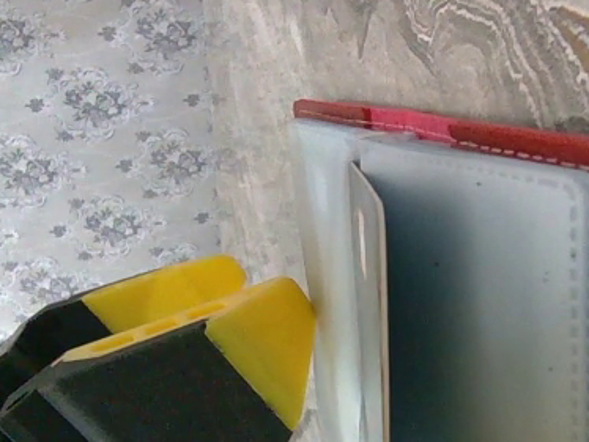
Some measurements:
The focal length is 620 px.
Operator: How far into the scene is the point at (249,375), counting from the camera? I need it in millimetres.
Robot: 149 millimetres.
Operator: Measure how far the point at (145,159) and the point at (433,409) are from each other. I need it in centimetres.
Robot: 53.2 centimetres.
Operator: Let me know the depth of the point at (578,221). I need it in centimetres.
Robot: 6.3 centimetres.
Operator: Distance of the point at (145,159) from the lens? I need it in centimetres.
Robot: 60.2 centimetres.
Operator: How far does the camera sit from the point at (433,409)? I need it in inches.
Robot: 4.0 inches.
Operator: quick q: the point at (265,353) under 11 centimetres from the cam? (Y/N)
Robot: N.
